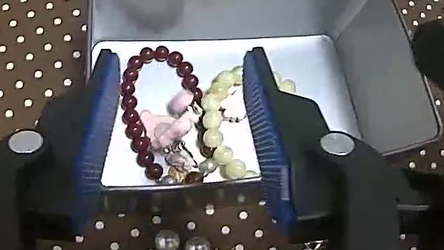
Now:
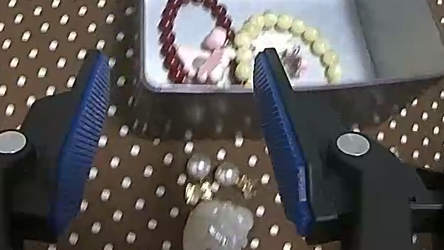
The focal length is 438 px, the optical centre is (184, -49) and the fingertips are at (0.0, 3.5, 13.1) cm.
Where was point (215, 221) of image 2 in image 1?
out of view
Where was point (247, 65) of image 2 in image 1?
[215, 132]
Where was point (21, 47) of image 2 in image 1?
out of view
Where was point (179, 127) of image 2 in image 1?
[145, 201]
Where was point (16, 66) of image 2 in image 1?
out of view
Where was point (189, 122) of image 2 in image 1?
[156, 196]
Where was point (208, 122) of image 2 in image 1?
[176, 195]
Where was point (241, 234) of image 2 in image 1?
out of view
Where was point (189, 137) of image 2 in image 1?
[155, 210]
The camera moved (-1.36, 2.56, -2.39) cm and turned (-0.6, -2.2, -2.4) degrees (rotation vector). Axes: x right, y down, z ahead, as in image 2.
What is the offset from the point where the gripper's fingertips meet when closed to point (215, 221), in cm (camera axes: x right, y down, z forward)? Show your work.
Match in image 1: out of view, so can't triangulate
Depth by eye ≈ 17.2 cm
Right of the camera ≈ 1.4 cm
Down from the camera ≈ 12.3 cm
From the fingertips = (right, down, depth) - fingertips = (1.4, 12.3, 17.2) - (0.0, 3.5, 13.1) = (1.4, 8.8, 4.1) cm
Between the fingers? no
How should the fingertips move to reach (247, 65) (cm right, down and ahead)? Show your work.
Match in image 1: (215, 132)
Lens distortion: too large to triangulate
Depth by eye ≈ 22.5 cm
Right of the camera ≈ 3.3 cm
Down from the camera ≈ 6.0 cm
From the fingertips = (right, down, depth) - fingertips = (3.3, 6.0, 22.5) - (0.0, 3.5, 13.1) = (3.3, 2.5, 9.4) cm
Between the fingers? no
